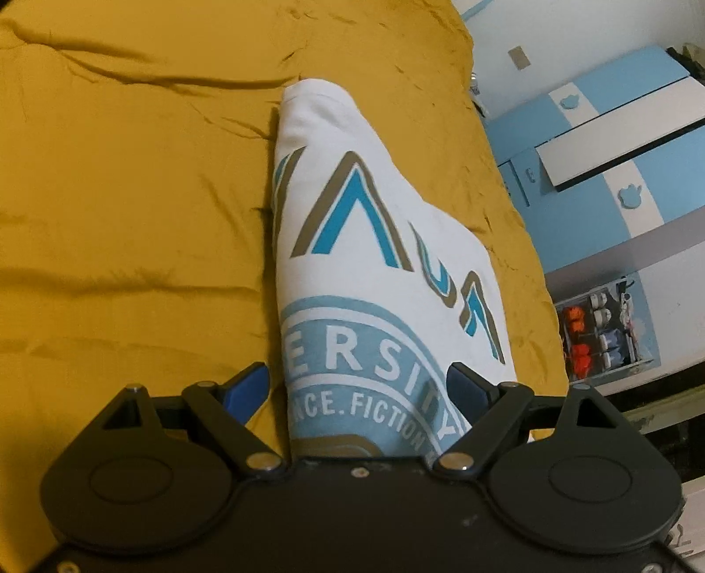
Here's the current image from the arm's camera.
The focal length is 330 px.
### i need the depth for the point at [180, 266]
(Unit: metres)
Approximately 0.144m

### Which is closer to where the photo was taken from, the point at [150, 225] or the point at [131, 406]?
The point at [131, 406]

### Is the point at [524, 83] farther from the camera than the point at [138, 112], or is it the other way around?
The point at [524, 83]

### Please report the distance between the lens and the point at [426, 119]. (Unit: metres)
Approximately 0.457m

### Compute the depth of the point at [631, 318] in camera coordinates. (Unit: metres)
Approximately 1.459m

